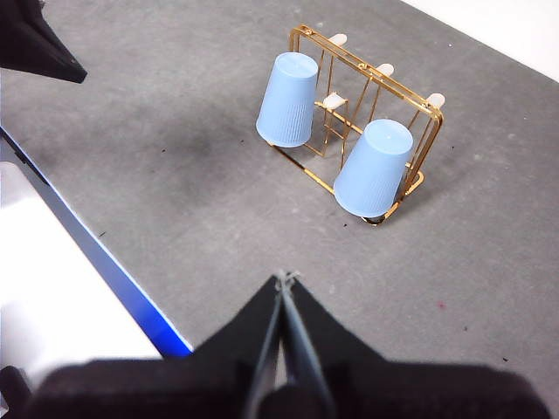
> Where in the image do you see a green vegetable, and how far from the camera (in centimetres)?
Can't see any green vegetable
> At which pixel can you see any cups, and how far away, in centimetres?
x=287, y=98, 48.6 cm
